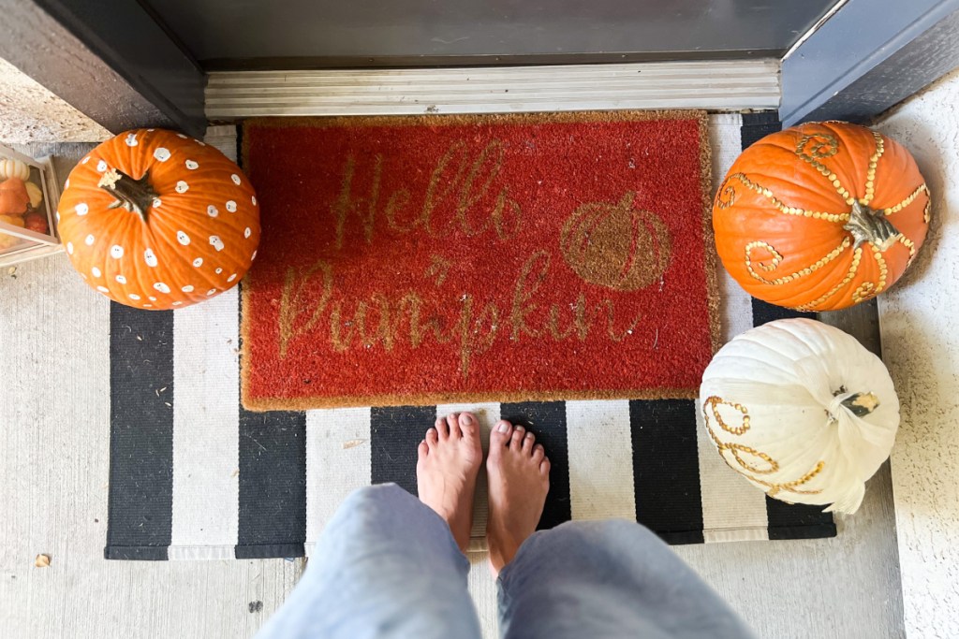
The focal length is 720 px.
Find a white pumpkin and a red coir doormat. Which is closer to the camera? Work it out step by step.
White pumpkin: pixel (801, 411), depth ≈ 93.0 cm
Red coir doormat: pixel (477, 257), depth ≈ 113.9 cm
Comparison: 93.0 < 113.9
Closer to the camera: white pumpkin
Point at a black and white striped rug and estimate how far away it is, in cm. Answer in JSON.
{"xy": [334, 453], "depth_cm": 113.1}
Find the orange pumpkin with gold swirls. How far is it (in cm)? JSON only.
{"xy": [820, 215], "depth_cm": 93.8}
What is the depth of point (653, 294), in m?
1.14
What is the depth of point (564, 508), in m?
1.14
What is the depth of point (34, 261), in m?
1.15
